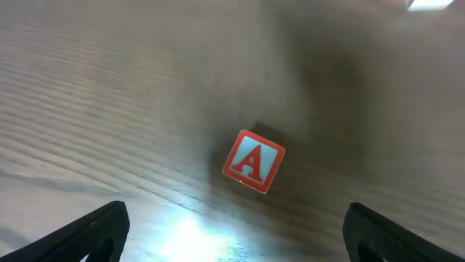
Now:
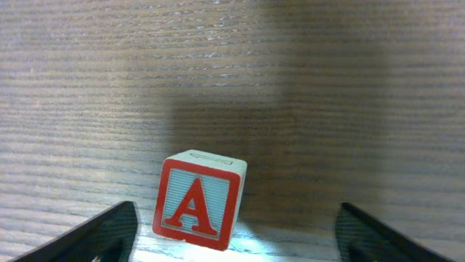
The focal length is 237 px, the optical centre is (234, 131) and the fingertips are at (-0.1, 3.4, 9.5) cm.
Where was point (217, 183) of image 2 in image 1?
[270, 151]
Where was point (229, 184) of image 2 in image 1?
[277, 153]
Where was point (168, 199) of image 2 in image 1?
[237, 154]
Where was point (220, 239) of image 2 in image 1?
[263, 184]
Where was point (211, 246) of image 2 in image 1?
[257, 188]
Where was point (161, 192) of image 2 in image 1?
[234, 148]
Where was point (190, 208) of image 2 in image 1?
[250, 162]
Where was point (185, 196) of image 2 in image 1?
[248, 154]
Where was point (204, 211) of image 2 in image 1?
[258, 165]
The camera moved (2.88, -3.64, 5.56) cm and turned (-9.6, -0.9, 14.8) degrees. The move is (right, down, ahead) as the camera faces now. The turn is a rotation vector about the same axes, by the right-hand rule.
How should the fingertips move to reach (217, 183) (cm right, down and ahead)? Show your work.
In image 1: (270, 151)
Lens distortion: small
With the camera's turn undone = (270, 151) rotated by (9.6, 0.9, -14.8) degrees = (273, 101)
Parallax in y = 101 - 183 = -82 px
Pixels from centre = 101 - 131 = -30 px
Depth = (focal length · move down - pixels from centre · move ahead) / parallax = (237 · (-3.64) - (-30) · 5.56) / (-82) = (-862.68 - (-166.8)) / (-82) = -695.88 / (-82) = 8.5 cm
Right of the camera = (x - centre x) · depth / focal length = (217 - 234) · 8.5 / 237 = -0.6 cm
Down from the camera = (y - centre y) · depth / focal length = (183 - 131) · 8.5 / 237 = 1.9 cm
Offset = (right, down, depth) - fingertips = (-0.6, 1.9, 8.5) - (-0.1, 3.4, 9.5) = (-0.5, -1.5, -1.0) cm
Between the fingers? maybe
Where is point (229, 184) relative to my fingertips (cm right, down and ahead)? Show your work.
In image 1: (277, 153)
Lens distortion: small
With the camera's turn undone = (277, 153) rotated by (9.6, 0.9, -14.8) degrees = (280, 101)
Parallax in y = 101 - 184 = -83 px
Pixels from centre = 101 - 131 = -30 px
Depth = (focal length · move down - pixels from centre · move ahead) / parallax = (237 · (-3.64) - (-30) · 5.56) / (-83) = (-862.68 - (-166.8)) / (-83) = -695.88 / (-83) = 8.4 cm
Right of the camera = (x - centre x) · depth / focal length = (229 - 234) · 8.4 / 237 = -0.2 cm
Down from the camera = (y - centre y) · depth / focal length = (184 - 131) · 8.4 / 237 = 1.9 cm
Offset = (right, down, depth) - fingertips = (-0.2, 1.9, 8.4) - (-0.1, 3.4, 9.5) = (-0.1, -1.5, -1.1) cm
Between the fingers? no
